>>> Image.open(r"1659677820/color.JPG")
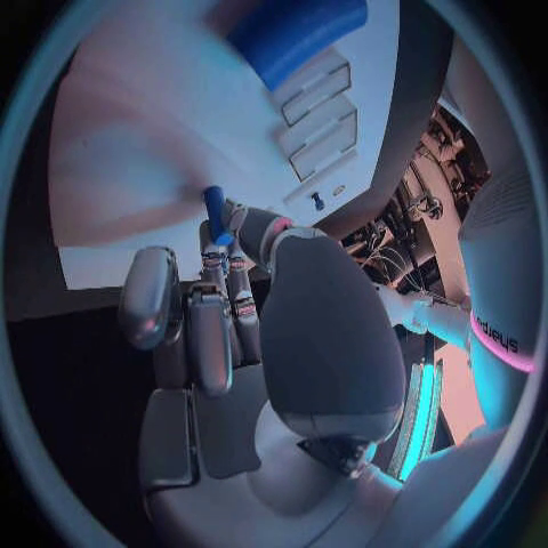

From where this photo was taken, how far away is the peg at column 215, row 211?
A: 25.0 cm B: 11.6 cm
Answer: B
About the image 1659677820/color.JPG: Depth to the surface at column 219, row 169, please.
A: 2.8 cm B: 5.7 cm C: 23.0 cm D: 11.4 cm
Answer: D
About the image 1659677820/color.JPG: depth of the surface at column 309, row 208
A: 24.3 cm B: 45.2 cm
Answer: A
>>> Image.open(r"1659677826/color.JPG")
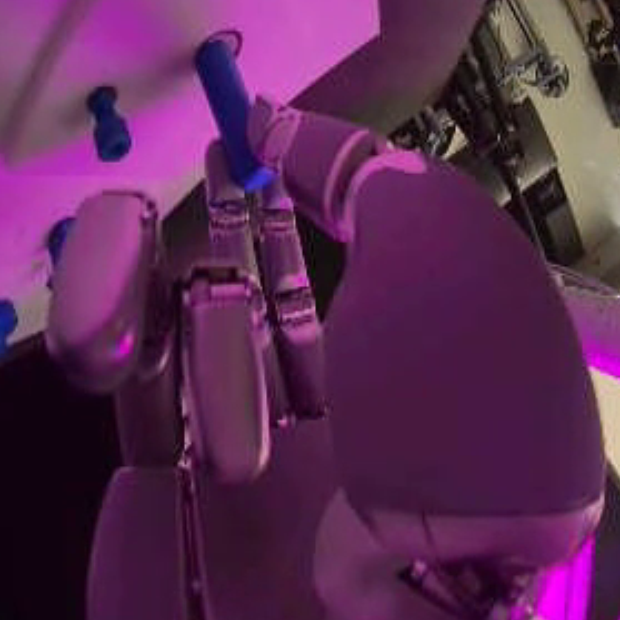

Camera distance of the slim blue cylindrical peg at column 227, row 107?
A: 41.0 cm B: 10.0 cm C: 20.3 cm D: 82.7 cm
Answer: B
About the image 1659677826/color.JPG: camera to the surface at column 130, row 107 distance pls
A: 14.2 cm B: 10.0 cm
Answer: B
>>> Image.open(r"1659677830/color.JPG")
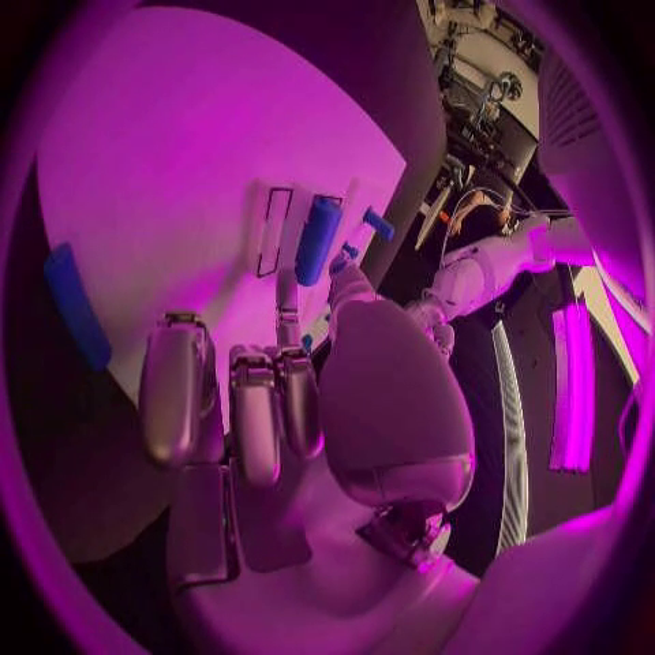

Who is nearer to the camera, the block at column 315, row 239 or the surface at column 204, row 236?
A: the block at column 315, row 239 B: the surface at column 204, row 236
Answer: B
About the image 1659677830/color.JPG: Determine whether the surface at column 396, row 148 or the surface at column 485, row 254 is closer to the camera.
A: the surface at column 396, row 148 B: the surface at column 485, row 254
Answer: A
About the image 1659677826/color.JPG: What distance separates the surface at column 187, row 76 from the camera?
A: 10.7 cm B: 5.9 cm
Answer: A
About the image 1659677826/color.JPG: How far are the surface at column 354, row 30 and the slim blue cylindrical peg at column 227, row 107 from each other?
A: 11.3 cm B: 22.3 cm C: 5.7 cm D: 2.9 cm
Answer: A
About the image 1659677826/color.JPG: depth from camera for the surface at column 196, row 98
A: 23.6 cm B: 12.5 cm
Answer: B
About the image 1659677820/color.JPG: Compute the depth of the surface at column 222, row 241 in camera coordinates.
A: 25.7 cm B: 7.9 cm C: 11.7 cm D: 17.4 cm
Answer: C
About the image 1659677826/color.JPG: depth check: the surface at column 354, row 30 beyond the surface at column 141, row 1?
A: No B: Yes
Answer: B
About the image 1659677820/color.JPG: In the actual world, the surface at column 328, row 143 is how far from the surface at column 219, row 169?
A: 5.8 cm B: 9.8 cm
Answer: B
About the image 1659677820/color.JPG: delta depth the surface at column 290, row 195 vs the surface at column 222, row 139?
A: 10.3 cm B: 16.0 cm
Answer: A
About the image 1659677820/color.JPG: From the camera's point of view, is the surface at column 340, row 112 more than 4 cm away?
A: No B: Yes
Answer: B
